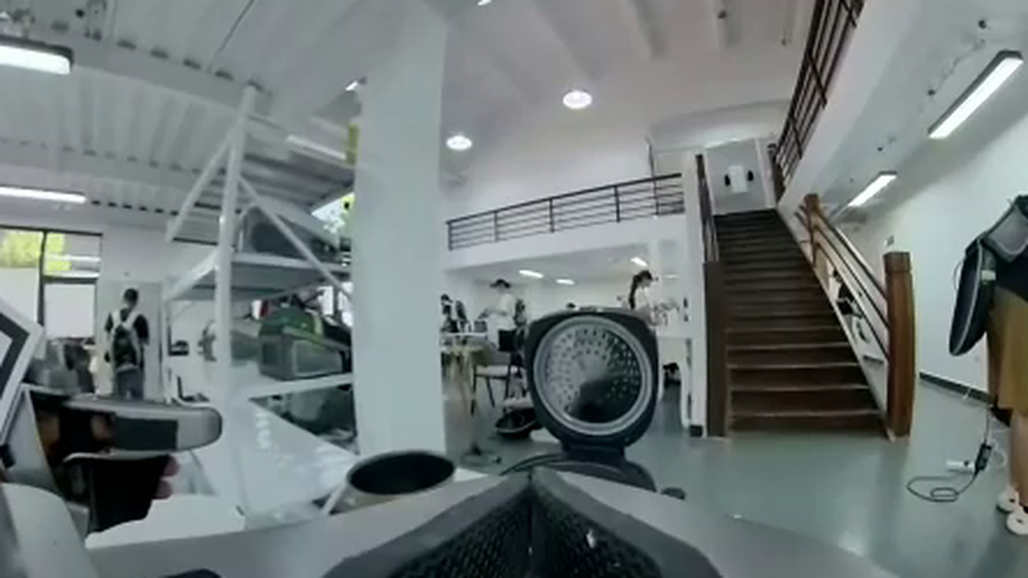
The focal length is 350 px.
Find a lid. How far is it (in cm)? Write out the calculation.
Location: (585, 373)
Opposite edges: (527, 382), (654, 382)
Size in pixels = 654 - 527 = 127 px
True size: about 24.7 cm
Distance = focal length * true size / size in pixels = 350 * 24.7 / 127 = 68.1 cm
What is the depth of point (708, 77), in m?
4.99
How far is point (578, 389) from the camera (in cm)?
65.8
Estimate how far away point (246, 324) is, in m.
1.42
